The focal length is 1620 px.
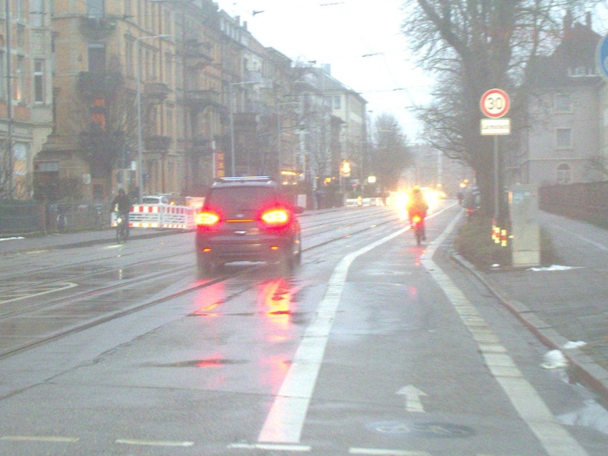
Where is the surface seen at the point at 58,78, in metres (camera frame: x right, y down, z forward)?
(-12.04, -7.32, 79.20)

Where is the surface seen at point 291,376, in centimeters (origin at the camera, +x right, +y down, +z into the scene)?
(-10, 124, 1362)

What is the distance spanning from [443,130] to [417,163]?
2.78 feet

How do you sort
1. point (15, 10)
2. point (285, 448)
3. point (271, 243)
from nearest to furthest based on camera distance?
point (285, 448) < point (271, 243) < point (15, 10)

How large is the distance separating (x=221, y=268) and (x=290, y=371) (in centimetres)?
1637

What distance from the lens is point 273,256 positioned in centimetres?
3017

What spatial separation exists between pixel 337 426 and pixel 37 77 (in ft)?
225

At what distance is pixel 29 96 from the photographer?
75.7 m

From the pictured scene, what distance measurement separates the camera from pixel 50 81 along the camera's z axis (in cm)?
7917

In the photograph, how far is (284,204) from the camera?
29649 mm

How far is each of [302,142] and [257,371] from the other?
804 inches

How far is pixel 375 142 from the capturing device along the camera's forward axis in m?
33.8

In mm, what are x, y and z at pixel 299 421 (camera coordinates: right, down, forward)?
(-35, 1309, 11001)

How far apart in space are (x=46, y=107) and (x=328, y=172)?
155 feet

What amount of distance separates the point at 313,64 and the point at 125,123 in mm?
36281

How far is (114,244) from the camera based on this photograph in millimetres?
69058

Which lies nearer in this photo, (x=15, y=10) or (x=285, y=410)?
(x=285, y=410)

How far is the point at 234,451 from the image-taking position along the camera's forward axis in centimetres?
965

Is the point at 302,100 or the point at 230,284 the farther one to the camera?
the point at 302,100

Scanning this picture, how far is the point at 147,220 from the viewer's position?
6885cm

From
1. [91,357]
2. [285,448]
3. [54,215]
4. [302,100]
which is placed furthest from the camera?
[54,215]

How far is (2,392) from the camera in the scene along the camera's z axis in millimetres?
12436
